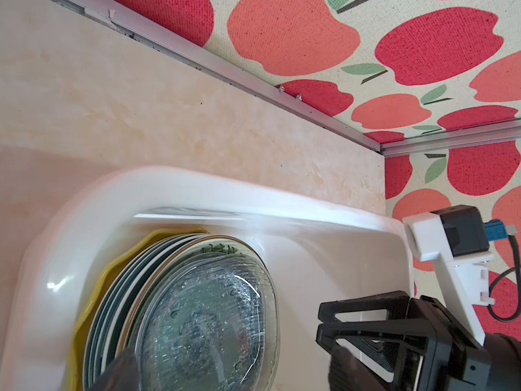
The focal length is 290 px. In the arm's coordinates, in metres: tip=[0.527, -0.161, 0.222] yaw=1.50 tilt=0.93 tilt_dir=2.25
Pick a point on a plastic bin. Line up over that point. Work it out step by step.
Plastic bin: at (334, 252)
Going straight down, the gripper lands at: (62, 282)
Error right in the image ≈ 0.250 m
Error up in the image ≈ 0.014 m
Image right, in the arm's axes = (cos(yaw), sin(yaw)) = (cos(1.50), sin(1.50)) = (0.071, 0.997)
Image up, in the arm's axes = (-sin(yaw), cos(yaw)) = (-0.997, 0.071)
Move = error right * image right + error up * image up = 0.250 * (0.071, 0.997) + 0.014 * (-0.997, 0.071) = (0.004, 0.250) m
Target = tip + move = (0.527, -0.161) + (0.004, 0.250) = (0.531, 0.089) m
Distance to move = sqrt(0.004^2 + 0.250^2) = 0.250 m
Already lined up (within 0.02 m)? 0.250 >= 0.02, so no
